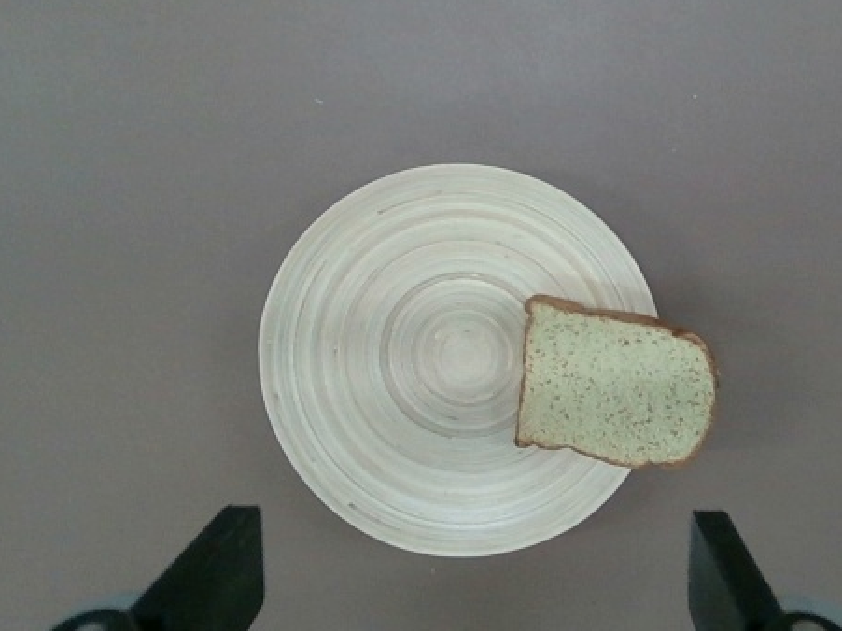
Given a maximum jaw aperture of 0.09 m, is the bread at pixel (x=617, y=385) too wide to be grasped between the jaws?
yep
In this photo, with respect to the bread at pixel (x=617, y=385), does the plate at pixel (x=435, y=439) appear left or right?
left
